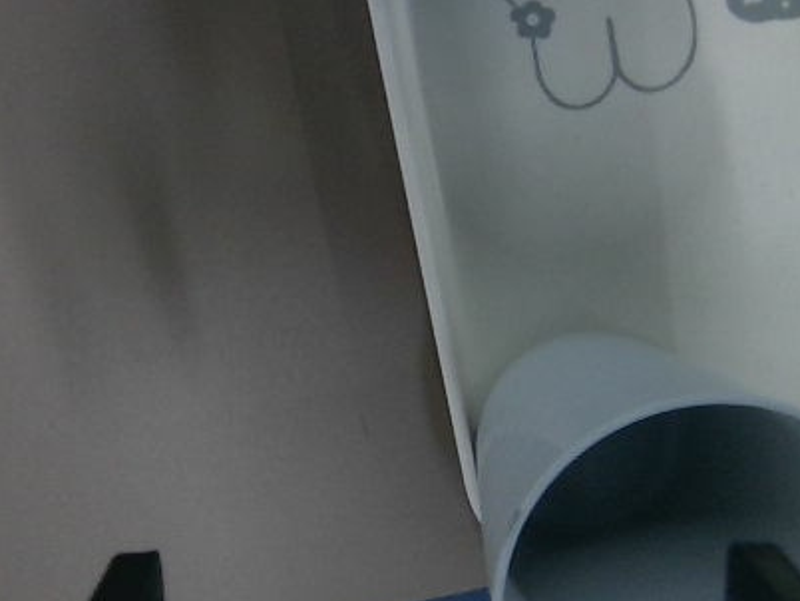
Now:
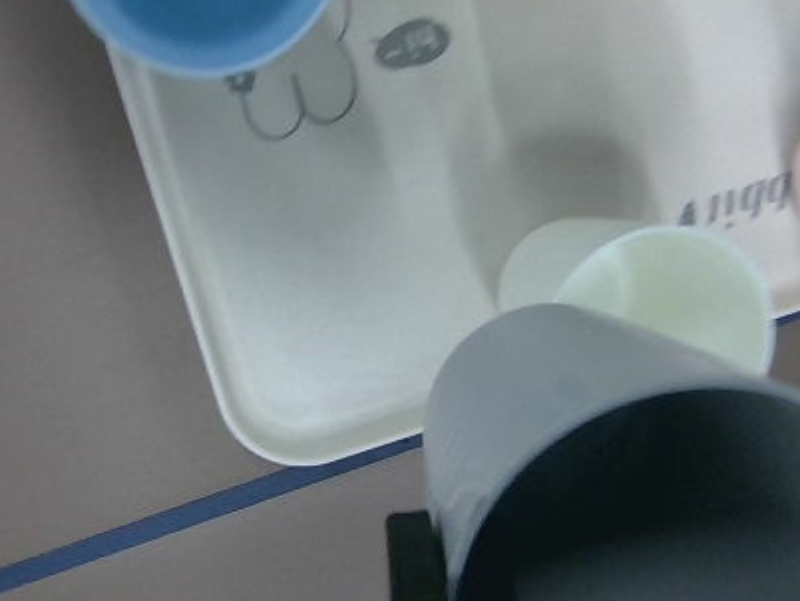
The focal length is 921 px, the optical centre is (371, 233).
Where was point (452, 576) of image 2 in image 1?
on the gripper
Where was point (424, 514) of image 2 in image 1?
on the gripper
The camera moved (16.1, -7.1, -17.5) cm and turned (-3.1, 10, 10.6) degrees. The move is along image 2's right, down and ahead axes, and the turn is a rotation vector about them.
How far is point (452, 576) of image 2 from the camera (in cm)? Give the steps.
Same point in image 1: it moves with the camera, so can't triangulate
Estimated depth ≈ 13.1 cm
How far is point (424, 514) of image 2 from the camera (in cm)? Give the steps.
Same point in image 1: it moves with the camera, so can't triangulate
Estimated depth ≈ 15.6 cm
